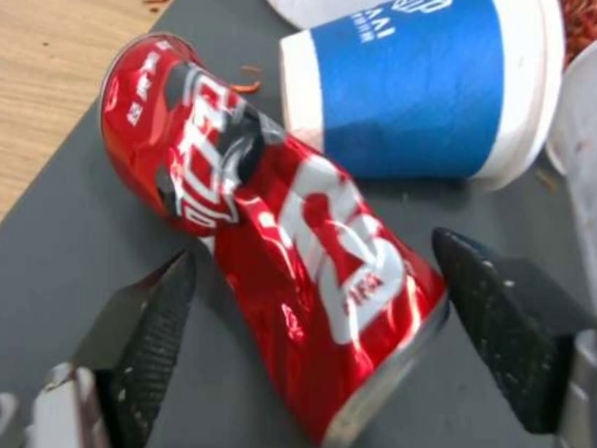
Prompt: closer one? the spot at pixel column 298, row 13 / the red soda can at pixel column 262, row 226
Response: The red soda can at pixel column 262, row 226

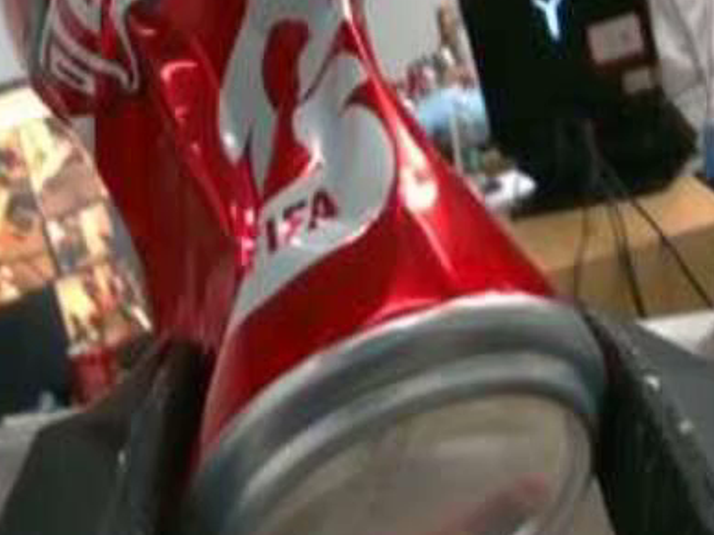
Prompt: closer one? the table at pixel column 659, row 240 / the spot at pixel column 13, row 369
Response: The spot at pixel column 13, row 369

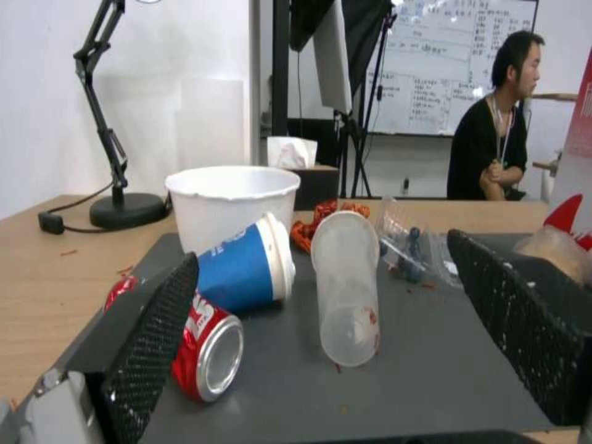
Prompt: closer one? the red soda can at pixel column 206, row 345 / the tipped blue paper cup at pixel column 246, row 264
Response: The red soda can

